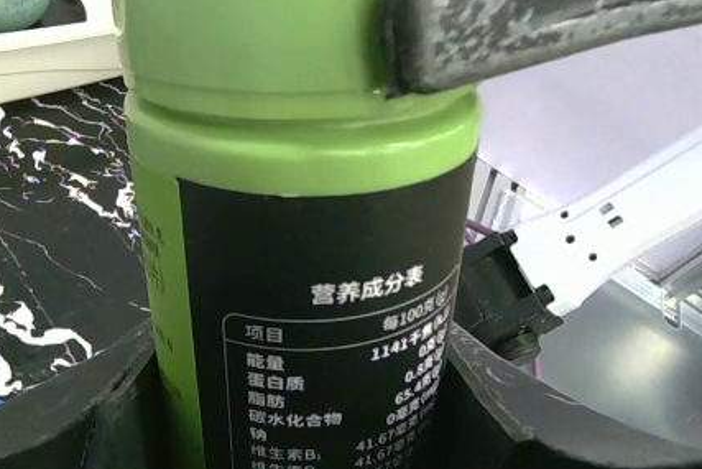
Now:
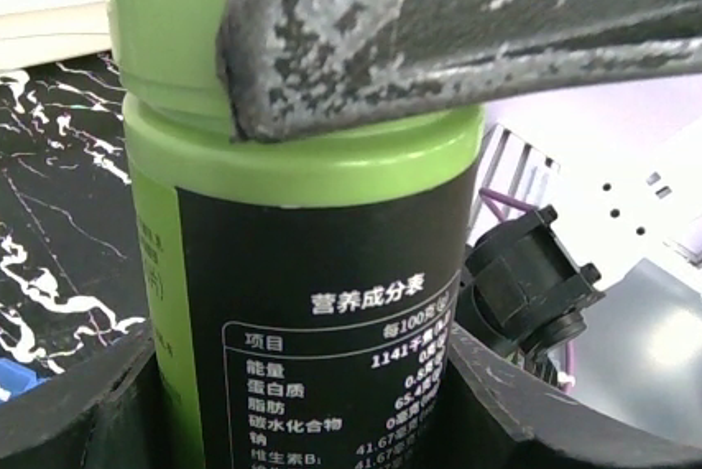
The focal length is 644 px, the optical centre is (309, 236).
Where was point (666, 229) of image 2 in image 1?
[617, 255]
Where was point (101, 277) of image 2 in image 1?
[76, 309]
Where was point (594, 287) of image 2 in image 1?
[547, 308]
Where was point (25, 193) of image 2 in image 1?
[1, 227]
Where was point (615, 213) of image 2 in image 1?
[570, 239]
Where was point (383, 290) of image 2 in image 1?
moved
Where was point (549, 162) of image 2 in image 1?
[515, 186]
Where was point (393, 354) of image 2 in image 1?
moved
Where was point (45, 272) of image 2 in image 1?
[21, 305]
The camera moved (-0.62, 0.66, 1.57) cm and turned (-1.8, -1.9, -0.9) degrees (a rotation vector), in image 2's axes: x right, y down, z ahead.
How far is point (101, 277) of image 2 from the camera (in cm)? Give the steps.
Same point in image 1: (76, 309)
Lens distortion: small
Without the rotation = (76, 309) rotated by (1.8, 1.9, 0.9) degrees = (100, 284)
Shift in y = 284 - 277 = 7 px, too small to triangulate
Depth by eye ≈ 45.2 cm
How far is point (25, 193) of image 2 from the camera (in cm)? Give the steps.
Same point in image 1: (1, 227)
Lens distortion: small
Without the rotation = (1, 227) rotated by (1.8, 1.9, 0.9) degrees = (27, 202)
Shift in y = 202 - 193 = 9 px, too small to triangulate
Depth by eye ≈ 46.8 cm
